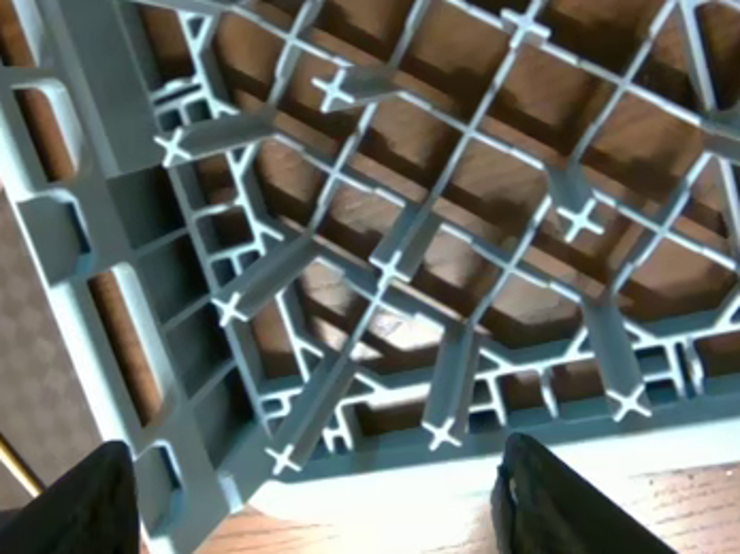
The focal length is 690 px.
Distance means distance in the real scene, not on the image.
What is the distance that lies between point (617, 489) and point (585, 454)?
5.0cm

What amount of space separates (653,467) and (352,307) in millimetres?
130

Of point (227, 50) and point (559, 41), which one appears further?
point (227, 50)

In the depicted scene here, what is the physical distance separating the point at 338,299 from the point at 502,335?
7.1cm

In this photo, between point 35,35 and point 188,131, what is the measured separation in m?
0.068

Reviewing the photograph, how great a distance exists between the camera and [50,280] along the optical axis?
0.220 meters

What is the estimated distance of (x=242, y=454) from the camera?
29.3cm

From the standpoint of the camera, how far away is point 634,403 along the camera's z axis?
0.239 m

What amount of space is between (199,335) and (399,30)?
149 mm

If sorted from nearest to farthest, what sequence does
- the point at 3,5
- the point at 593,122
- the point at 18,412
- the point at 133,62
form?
the point at 3,5
the point at 593,122
the point at 133,62
the point at 18,412

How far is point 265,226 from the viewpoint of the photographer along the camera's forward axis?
29.0 centimetres

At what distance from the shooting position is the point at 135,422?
235 millimetres

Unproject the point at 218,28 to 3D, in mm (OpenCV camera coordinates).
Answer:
(-62, -102, 276)

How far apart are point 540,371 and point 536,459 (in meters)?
0.194

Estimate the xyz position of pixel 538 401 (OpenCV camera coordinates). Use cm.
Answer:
(6.8, 5.1, 29.3)

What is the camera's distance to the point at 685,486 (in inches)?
11.89

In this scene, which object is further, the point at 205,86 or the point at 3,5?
the point at 205,86

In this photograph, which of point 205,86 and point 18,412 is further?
point 18,412

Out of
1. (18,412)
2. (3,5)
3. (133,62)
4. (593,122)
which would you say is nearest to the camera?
(3,5)

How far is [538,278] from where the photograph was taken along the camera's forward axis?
0.905 feet

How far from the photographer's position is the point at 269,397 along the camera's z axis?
311 mm

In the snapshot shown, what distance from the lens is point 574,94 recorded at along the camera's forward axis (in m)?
0.260

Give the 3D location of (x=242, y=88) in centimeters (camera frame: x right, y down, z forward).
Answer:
(-5.4, -7.9, 28.4)
